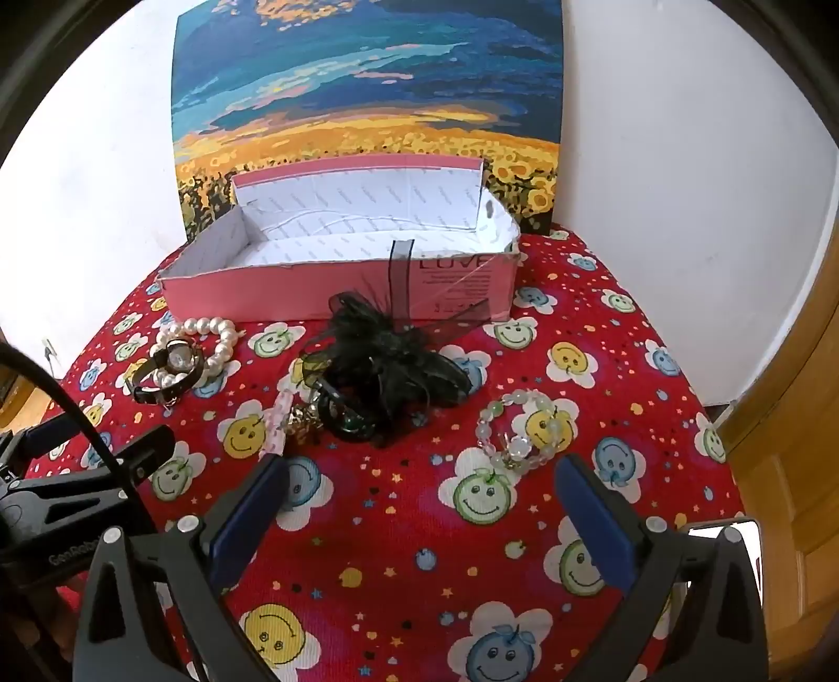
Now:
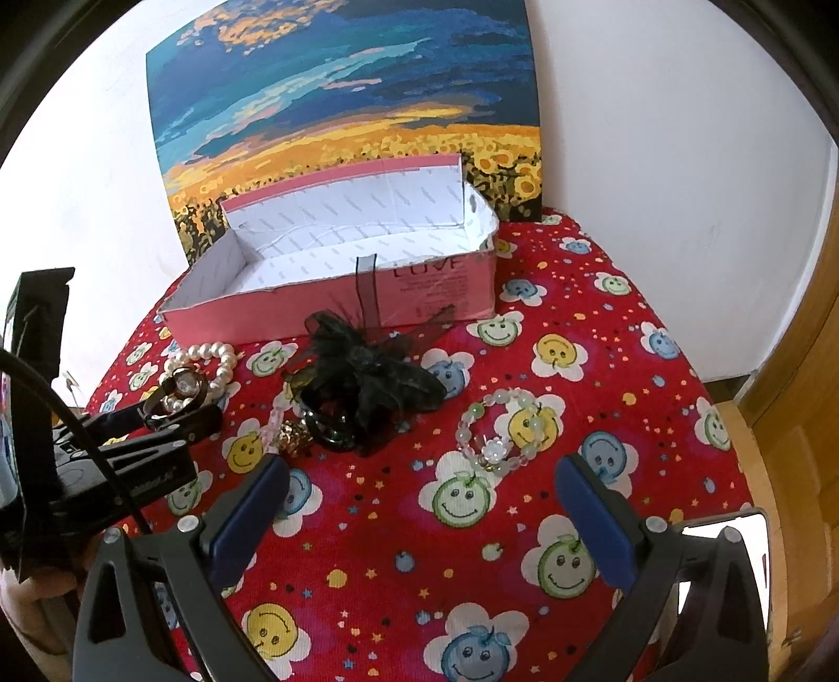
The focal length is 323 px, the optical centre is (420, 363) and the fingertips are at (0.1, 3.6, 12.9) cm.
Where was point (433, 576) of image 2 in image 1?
[456, 574]
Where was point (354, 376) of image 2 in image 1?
[370, 363]
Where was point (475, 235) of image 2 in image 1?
[488, 241]
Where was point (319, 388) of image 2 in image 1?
[340, 371]
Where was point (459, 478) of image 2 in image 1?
[478, 475]
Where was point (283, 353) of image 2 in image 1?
[290, 335]
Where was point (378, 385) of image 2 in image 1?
[406, 373]
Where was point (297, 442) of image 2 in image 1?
[307, 428]
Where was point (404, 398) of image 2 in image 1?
[429, 389]
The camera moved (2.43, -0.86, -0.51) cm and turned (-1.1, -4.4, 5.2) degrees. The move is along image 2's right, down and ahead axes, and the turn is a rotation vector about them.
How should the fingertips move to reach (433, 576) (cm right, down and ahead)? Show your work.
Match in image 1: (456, 574)
Lens distortion: too large to triangulate
Estimated depth ≈ 11.1 cm
Right of the camera ≈ 0.5 cm
Down from the camera ≈ 8.7 cm
Offset = (right, down, depth) − fingertips = (0.5, 8.7, 11.1) − (0.1, 3.6, 12.9) = (0.4, 5.1, -1.8) cm
If I closed now, would that point be between the fingertips? no
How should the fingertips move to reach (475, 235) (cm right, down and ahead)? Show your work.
Match in image 1: (488, 241)
Lens distortion: small
Corrected for the turn = (488, 241) rotated by (1.1, 4.4, -5.2) degrees = (503, 225)
Parallax in x = 503 − 475 = 28 px
Pixels from centre = 503 − 420 = 83 px
Depth = (focal length × move right − pixels from centre × move ahead) ÷ parallax = (323 × 2.43 − 83 × (-0.51)) ÷ 28 = (784.89 − (-42.33)) ÷ 28 = 827.22 ÷ 28 = 29.5 cm
Right of the camera ≈ 5.3 cm
Down from the camera ≈ -12.5 cm
Offset = (right, down, depth) − fingertips = (5.3, -12.5, 29.5) − (0.1, 3.6, 12.9) = (5.2, -16.1, 16.6) cm
If I closed now, would that point be between the fingertips? no
